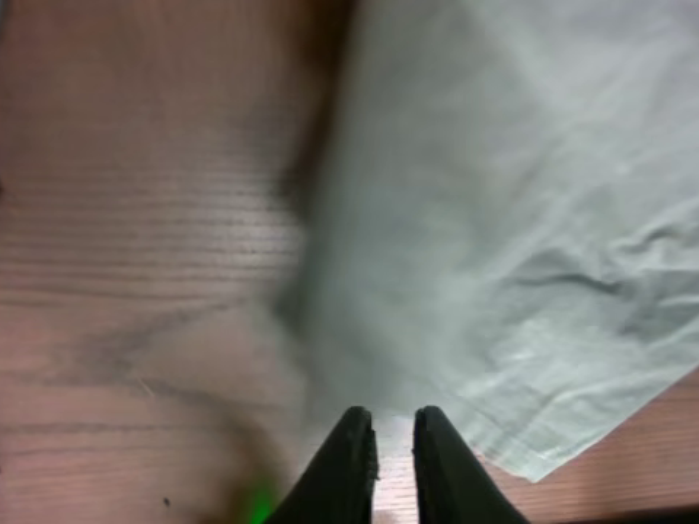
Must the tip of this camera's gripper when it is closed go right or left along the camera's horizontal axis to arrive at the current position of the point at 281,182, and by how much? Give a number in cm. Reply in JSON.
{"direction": "left", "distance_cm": 3.8}

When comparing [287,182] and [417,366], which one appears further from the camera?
[417,366]

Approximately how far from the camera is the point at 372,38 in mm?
192

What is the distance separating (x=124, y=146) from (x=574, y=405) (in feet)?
0.91

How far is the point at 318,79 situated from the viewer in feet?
0.65

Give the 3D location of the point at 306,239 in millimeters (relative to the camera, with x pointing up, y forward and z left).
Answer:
(11, 225, 20)

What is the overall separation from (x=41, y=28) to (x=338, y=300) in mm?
161

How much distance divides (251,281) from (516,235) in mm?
132

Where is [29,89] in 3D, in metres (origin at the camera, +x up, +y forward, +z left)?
(0.067, 0.194, 0.123)

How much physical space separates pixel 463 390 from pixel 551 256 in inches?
3.60

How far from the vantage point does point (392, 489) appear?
0.29 meters

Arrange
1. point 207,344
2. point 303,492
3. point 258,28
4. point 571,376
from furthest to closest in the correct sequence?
point 571,376 > point 207,344 > point 258,28 > point 303,492

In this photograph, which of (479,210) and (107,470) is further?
(107,470)

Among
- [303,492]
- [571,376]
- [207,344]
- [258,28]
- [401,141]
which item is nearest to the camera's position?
[303,492]

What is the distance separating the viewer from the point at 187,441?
26.9 cm

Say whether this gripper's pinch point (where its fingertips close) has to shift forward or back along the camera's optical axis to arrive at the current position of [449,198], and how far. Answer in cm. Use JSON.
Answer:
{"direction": "forward", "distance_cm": 12.6}

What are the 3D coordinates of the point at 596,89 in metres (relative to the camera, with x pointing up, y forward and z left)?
(0.078, 0.203, -0.111)

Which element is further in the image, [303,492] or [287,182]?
[287,182]

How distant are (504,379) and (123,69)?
0.785ft

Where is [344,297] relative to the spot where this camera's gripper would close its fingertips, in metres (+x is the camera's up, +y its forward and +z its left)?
(0.016, 0.144, 0.011)

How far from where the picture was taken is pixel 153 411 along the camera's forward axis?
259mm

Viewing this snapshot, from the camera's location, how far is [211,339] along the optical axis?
24.4 centimetres

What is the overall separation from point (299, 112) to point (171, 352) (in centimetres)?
13.5

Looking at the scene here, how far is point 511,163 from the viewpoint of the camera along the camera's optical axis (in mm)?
215

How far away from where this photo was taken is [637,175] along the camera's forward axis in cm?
22.0

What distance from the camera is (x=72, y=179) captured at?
0.686 ft

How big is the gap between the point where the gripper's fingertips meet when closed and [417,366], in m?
0.17
